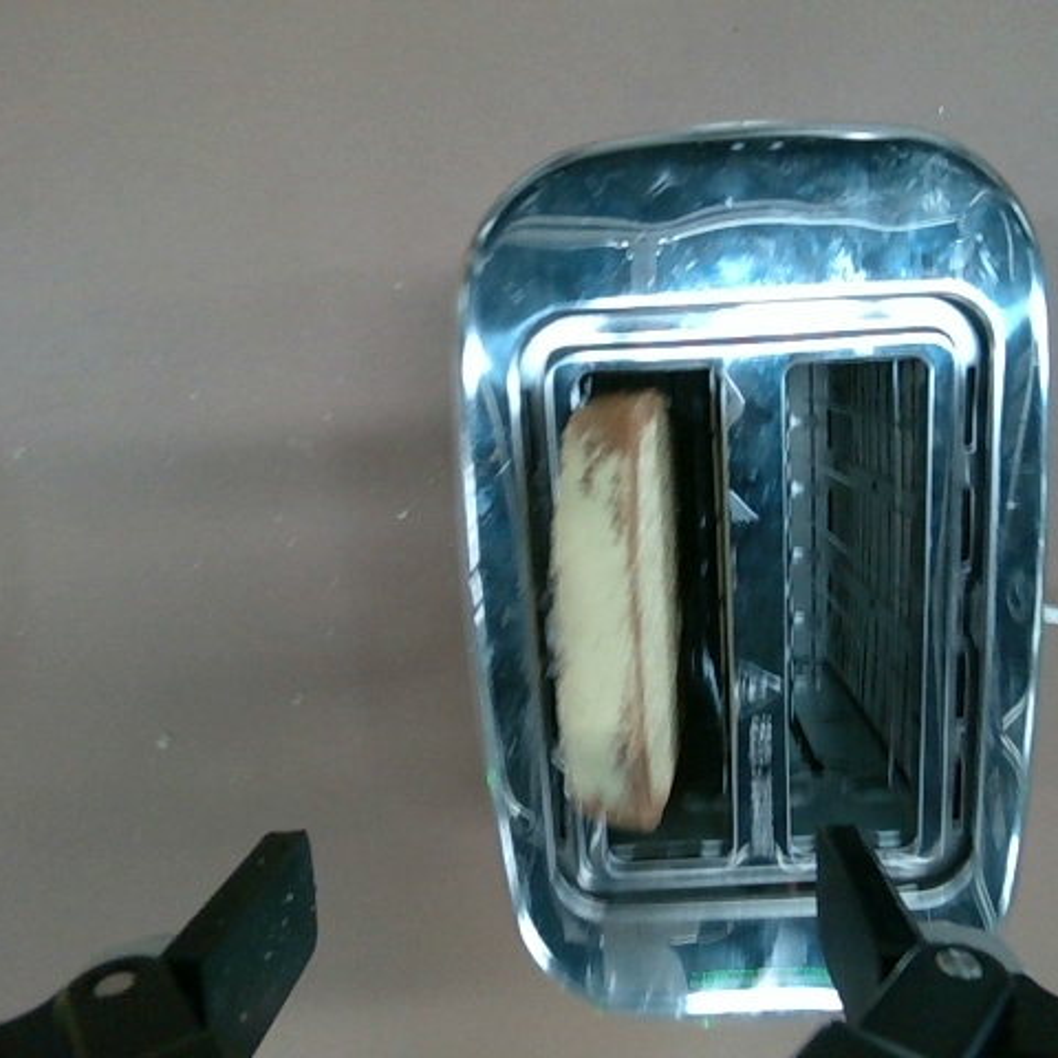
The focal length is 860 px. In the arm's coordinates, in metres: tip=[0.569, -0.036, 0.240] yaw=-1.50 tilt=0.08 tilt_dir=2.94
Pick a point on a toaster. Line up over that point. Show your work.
Toaster: at (748, 212)
Spot straight below the gripper: (579, 742)
Error right in the image ≈ 0.042 m
Error up in the image ≈ 0.124 m
Image right, in the arm's axes = (cos(yaw), sin(yaw)) = (cos(-1.50), sin(-1.50)) = (0.071, -0.997)
Image up, in the arm's axes = (-sin(yaw), cos(yaw)) = (0.997, 0.071)
Move = error right × image right + error up × image up = 0.042 × (0.071, -0.997) + 0.124 × (0.997, 0.071) = (0.127, -0.033) m
New position = tip + move = (0.569, -0.036) + (0.127, -0.033) = (0.696, -0.069) m
Distance to move = √(0.127² + (-0.033)²) = 0.131 m
Already lined up (within 0.02 m)? 0.131 ≥ 0.02, so no
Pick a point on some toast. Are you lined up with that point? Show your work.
Toast: at (620, 662)
Spot straight below the gripper: (579, 742)
Error right in the image ≈ 0.010 m
Error up in the image ≈ 0.020 m
Image right, in the arm's axes = (cos(yaw), sin(yaw)) = (cos(-1.50), sin(-1.50)) = (0.071, -0.997)
Image up, in the arm's axes = (-sin(yaw), cos(yaw)) = (0.997, 0.071)
Move = error right × image right + error up × image up = 0.010 × (0.071, -0.997) + 0.020 × (0.997, 0.071) = (0.021, -0.009) m
New position = tip + move = (0.569, -0.036) + (0.021, -0.009) = (0.590, -0.045) m
Distance to move = √(0.021² + (-0.009)²) = 0.023 m
Lined up (within 0.02 m)? 0.023 ≥ 0.02, so no
